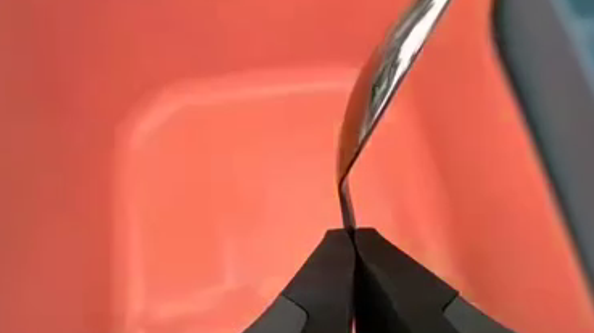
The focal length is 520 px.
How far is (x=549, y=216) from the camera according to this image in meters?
0.171

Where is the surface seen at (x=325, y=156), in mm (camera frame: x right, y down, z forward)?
(14, -5, 261)

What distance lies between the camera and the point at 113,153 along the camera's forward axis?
0.250 m

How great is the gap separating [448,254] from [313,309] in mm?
180

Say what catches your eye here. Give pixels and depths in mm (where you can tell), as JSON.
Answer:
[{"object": "orange bin", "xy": [21, 106], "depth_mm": 181}, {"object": "silver spoon", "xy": [400, 42]}]

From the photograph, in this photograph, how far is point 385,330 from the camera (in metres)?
0.076

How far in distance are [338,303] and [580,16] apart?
0.309 meters

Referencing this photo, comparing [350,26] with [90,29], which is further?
[350,26]

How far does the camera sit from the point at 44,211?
7.39 inches

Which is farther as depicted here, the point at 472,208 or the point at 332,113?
the point at 332,113

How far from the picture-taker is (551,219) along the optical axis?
17.0cm

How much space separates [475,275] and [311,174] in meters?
0.088

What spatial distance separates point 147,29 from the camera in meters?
0.235

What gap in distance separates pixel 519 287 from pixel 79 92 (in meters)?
0.193

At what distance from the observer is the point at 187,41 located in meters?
0.248

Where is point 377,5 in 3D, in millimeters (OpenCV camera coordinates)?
(37, -74, 239)

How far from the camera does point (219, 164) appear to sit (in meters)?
0.258

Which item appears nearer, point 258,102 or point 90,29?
point 90,29
